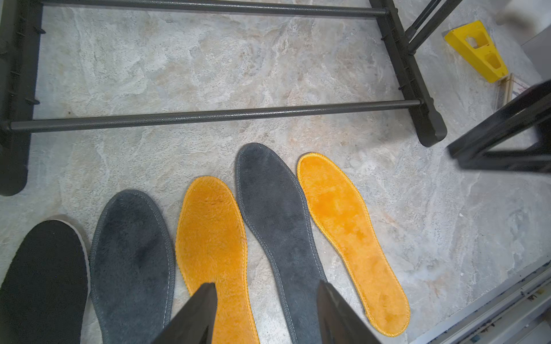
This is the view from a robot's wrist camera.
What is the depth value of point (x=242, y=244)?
9.1 in

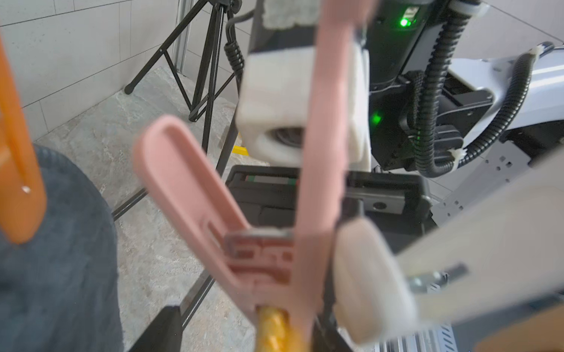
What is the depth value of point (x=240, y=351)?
14.2 in

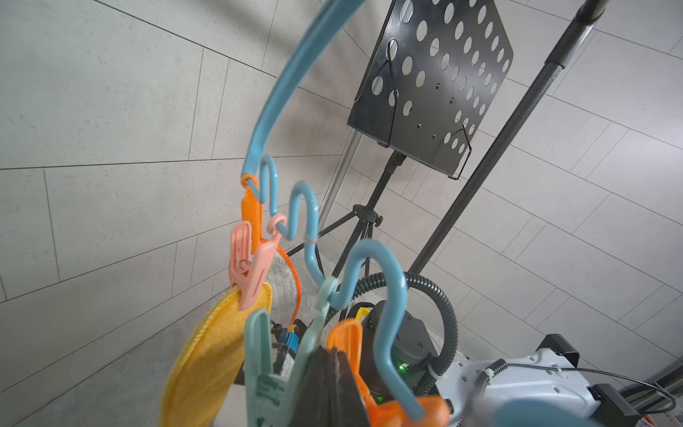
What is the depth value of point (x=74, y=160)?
8.8 in

